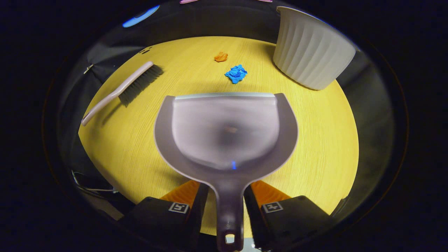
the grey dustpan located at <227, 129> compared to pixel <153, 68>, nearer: the grey dustpan located at <227, 129>
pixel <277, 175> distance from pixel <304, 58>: 26 cm
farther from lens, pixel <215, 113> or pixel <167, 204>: pixel <215, 113>
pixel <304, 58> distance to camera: 14 cm
